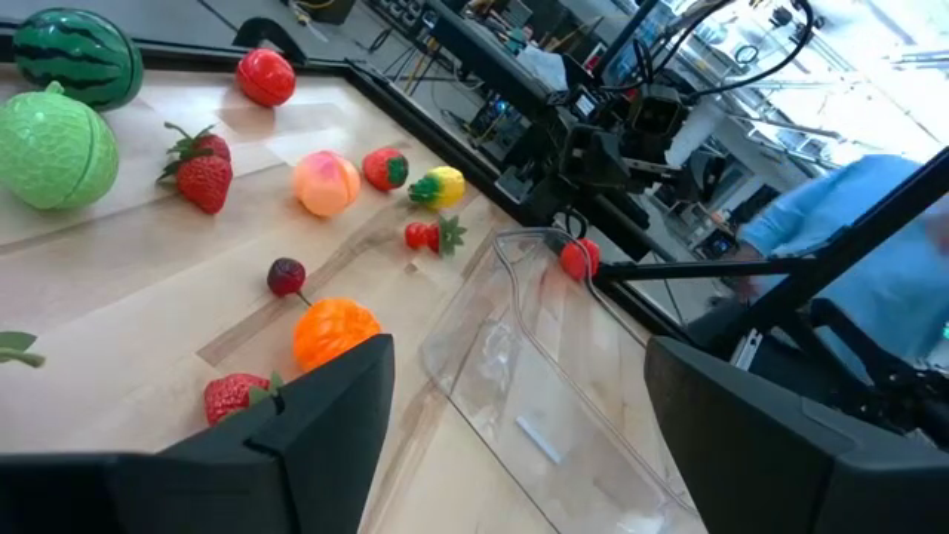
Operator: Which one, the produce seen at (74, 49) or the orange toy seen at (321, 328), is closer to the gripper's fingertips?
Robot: orange toy
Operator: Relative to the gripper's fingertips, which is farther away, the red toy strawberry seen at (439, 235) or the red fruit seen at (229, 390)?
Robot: red toy strawberry
